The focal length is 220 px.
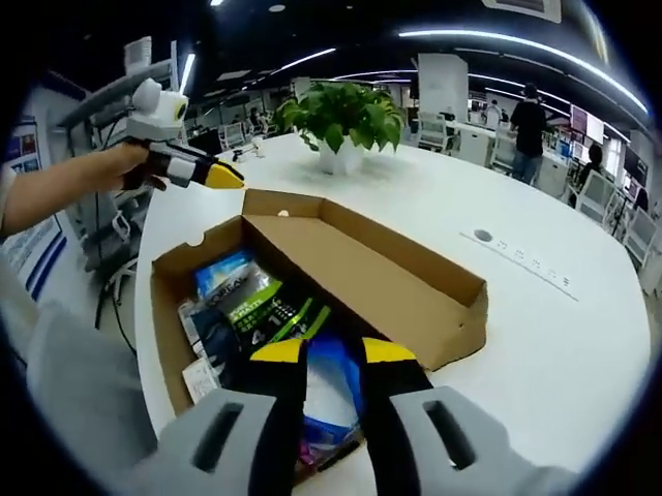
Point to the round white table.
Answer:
(559, 341)

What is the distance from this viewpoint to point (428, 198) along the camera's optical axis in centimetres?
48.7

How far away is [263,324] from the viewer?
0.19 meters

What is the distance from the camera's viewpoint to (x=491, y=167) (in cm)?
221.4

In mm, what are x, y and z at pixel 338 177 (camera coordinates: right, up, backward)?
(21, 202, -634)

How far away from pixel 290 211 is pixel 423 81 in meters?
5.75

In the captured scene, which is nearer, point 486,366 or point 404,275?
point 486,366

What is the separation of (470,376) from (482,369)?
19mm

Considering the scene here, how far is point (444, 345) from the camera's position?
0.14 m

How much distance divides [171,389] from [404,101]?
21.853 ft

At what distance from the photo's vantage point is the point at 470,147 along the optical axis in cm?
227.1

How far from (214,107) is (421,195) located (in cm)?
697.3

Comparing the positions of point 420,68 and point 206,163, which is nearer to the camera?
point 206,163

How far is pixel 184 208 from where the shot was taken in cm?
58.7

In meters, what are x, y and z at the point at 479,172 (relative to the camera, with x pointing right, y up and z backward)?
(0.572, 0.281, -0.671)

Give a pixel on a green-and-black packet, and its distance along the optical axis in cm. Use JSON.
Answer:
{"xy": [264, 305], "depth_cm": 21.1}

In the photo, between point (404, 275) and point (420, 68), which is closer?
point (404, 275)

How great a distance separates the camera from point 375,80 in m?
4.91

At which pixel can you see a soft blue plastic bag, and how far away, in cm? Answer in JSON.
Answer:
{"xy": [336, 377], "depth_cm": 18.4}

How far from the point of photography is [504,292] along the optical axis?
0.24 m
